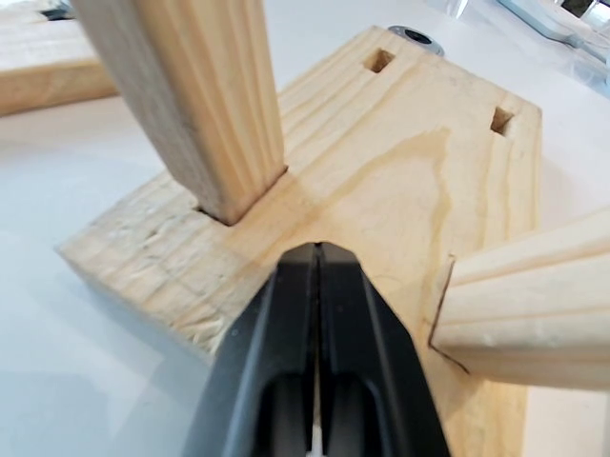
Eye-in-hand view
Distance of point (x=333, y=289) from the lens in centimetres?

7 centimeters

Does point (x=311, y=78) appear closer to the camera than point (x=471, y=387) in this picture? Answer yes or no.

no

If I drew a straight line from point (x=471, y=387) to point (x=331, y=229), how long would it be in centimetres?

7 centimeters

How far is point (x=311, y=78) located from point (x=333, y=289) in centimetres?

14 centimeters

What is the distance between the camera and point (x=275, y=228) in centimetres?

11 centimeters

